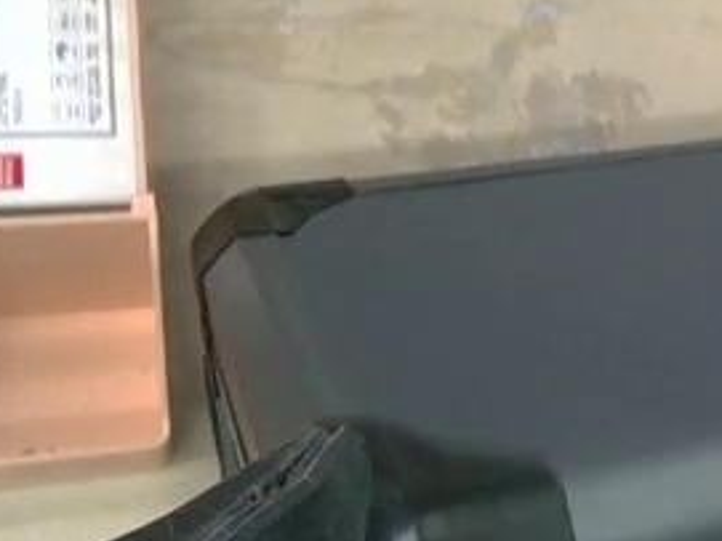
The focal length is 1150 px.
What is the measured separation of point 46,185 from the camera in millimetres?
414

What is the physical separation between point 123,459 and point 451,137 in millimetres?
189

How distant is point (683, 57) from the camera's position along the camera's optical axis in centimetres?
52.8

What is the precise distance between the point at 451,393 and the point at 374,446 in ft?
0.086

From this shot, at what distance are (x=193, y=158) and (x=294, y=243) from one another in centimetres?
14.6

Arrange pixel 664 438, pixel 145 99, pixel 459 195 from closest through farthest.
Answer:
pixel 664 438
pixel 459 195
pixel 145 99

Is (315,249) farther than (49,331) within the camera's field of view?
No

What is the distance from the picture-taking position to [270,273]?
32.9cm

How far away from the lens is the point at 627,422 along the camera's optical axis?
9.33 inches

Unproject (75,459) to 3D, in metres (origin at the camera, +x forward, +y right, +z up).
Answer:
(0.397, -0.086, -0.060)

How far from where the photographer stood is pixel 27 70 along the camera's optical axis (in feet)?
1.410

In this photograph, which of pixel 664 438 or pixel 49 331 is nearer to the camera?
pixel 664 438

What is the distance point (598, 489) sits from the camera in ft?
0.717

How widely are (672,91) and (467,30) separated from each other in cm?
9.9

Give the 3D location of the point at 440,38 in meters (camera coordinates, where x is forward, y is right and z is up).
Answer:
(0.515, 0.036, 0.103)

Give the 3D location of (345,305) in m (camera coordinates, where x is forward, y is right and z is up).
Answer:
(0.303, -0.003, -0.009)

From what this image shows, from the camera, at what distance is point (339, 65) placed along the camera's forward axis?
0.503m

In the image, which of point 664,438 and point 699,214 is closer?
point 664,438

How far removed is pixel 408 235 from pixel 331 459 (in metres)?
0.214

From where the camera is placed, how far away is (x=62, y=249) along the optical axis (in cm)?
38.9

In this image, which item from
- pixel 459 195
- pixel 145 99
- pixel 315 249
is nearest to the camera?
pixel 315 249

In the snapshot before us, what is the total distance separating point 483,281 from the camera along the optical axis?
0.312 metres
